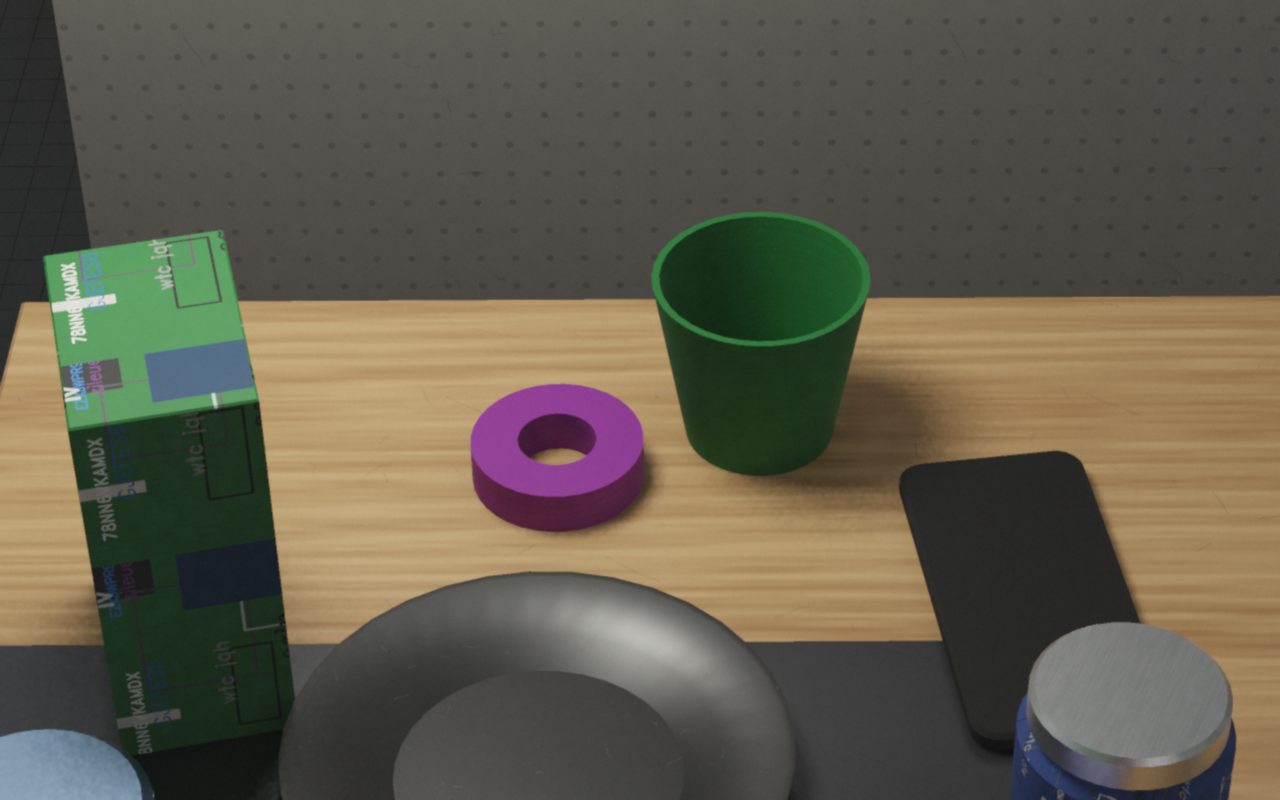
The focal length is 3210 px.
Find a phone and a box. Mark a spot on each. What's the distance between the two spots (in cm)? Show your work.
Phone: pixel (1010, 571), depth ≈ 125.3 cm
Box: pixel (172, 489), depth ≈ 111.8 cm
Gap in the image plane ≈ 30.9 cm
Depth gap = 125.3 − 111.8 = 13.5 cm
Straight-line distance = √(gap in the image plane² + depth gap²) = √(30.9² + 13.5²) = 33.7 cm
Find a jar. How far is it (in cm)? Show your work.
Position in the image: (1124, 719)
Opposite edges: (1018, 710), (1232, 710)
Size in pixels = 1232 − 1018 = 214 px
True size ≈ 7.1 cm
Distance = focal length × true size ÷ size in pixels = 3210 × 7.1 ÷ 214 = 106.5 cm
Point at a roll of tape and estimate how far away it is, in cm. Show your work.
Position in the image: (563, 485)
Opposite edges: (471, 458), (643, 458)
Size in pixels = 643 − 471 = 172 px
True size ≈ 6.9 cm
Distance = focal length × true size ÷ size in pixels = 3210 × 6.9 ÷ 172 = 128.8 cm
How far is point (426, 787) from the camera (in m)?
1.18
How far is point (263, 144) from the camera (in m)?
1.58
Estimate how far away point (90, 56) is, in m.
1.55
